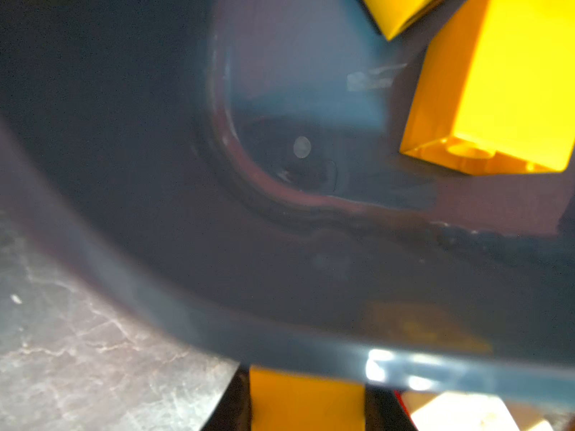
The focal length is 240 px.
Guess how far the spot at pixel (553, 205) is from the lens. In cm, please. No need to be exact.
Roughly 9 centimeters.
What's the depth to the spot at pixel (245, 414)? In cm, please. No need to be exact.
Roughly 7 centimeters.
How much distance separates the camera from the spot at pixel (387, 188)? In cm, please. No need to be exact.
Roughly 9 centimeters.
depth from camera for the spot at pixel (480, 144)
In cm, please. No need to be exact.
Roughly 6 centimeters.
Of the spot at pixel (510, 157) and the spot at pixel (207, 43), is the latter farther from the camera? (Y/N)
Y.
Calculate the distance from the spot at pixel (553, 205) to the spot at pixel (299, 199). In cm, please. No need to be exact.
Roughly 10 centimeters.
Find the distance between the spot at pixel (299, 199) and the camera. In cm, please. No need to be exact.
Roughly 9 centimeters.
